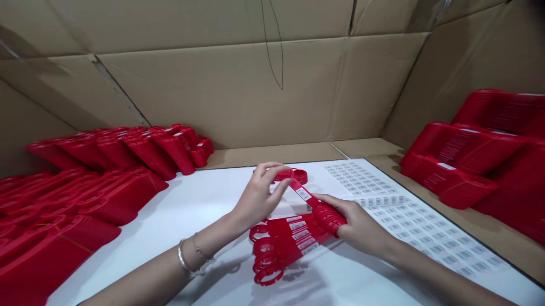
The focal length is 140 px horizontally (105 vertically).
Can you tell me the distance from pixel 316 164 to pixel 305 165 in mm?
36

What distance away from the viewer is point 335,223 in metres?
0.189

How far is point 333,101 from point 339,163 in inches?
12.09

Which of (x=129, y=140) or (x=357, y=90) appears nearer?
(x=129, y=140)

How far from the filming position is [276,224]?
0.225m

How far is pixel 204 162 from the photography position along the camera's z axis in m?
0.496

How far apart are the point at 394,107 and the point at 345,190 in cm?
50.6

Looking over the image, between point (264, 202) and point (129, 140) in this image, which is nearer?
point (264, 202)

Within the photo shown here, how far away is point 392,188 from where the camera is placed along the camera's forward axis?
341 mm

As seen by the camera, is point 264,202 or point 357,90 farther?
point 357,90

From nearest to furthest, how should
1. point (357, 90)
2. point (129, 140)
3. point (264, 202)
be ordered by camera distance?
point (264, 202), point (129, 140), point (357, 90)

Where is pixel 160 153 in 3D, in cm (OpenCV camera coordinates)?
(-34.7, 0.9, 40.6)

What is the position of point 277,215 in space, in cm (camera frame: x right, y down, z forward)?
(0.1, 18.1, 29.1)

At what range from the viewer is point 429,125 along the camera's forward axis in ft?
1.128

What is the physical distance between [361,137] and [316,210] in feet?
1.858

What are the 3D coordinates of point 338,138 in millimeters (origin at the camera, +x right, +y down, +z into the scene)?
(285, -77, 636)

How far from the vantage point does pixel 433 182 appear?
1.040 feet

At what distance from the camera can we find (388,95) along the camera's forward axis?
0.513 m

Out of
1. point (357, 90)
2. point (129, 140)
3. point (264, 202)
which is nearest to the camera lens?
point (264, 202)

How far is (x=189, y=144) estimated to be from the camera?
47.5cm

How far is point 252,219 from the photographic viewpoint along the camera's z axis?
0.194 meters

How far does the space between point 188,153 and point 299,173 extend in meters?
0.366

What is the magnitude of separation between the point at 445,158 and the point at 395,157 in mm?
143
